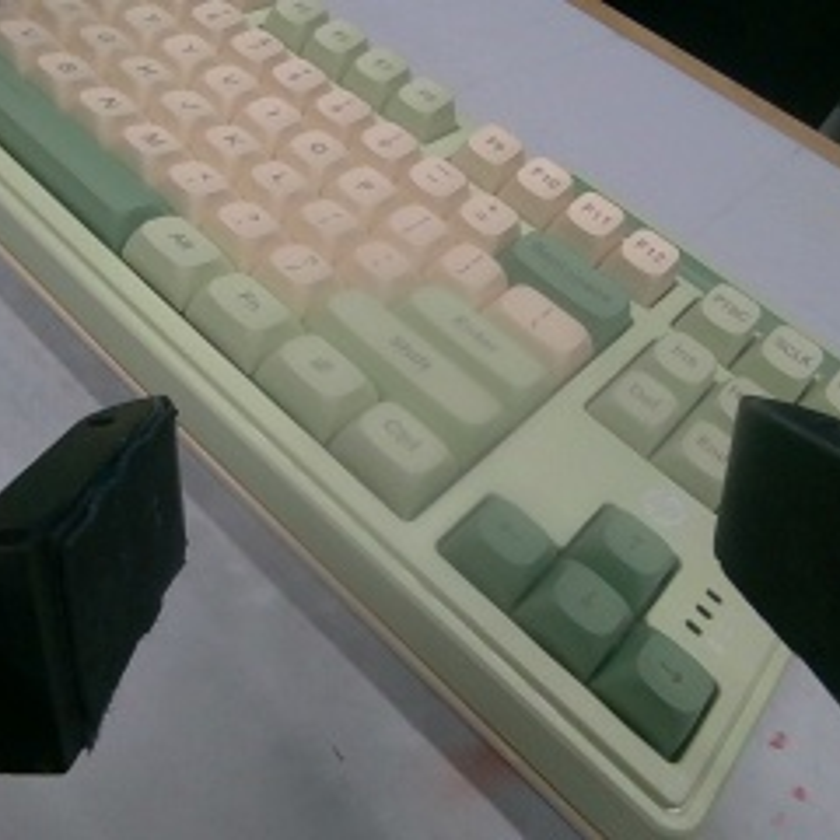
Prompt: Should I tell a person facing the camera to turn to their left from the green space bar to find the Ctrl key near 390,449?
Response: Yes.

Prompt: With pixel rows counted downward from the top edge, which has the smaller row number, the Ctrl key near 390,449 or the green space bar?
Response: The green space bar.

